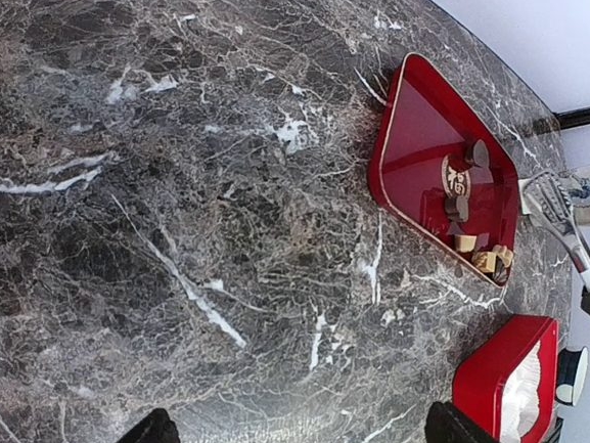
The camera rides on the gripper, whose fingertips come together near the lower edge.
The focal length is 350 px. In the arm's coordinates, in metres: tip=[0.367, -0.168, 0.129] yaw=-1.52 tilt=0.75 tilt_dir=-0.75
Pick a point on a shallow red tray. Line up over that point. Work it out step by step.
Shallow red tray: at (428, 122)
Where the gripper would land: (191, 351)
Gap right in the image: about 0.223 m
Gap up in the image: about 0.184 m
Image right, in the arm's axes = (cos(yaw), sin(yaw)) = (cos(-1.52), sin(-1.52)) = (0.051, -0.999)
Image up, in the arm's axes = (-sin(yaw), cos(yaw)) = (0.999, 0.051)
Move = gap right * image right + gap up * image up = 0.223 * (0.051, -0.999) + 0.184 * (0.999, 0.051) = (0.195, -0.213) m
Goal = tip + move = (0.367, -0.168) + (0.195, -0.213) = (0.562, -0.381) m
Distance to move = sqrt(0.195^2 + (-0.213)^2) = 0.289 m
Already lined up (within 0.02 m)? 0.289 >= 0.02, so no
